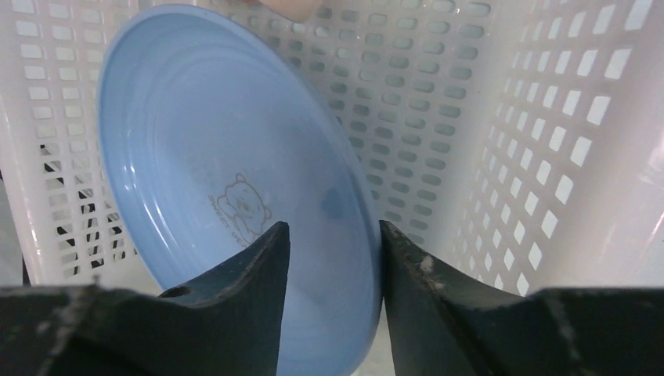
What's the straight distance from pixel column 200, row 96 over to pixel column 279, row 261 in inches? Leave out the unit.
3.7

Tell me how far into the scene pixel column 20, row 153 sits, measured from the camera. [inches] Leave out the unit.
7.0

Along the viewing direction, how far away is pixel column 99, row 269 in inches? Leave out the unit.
8.8

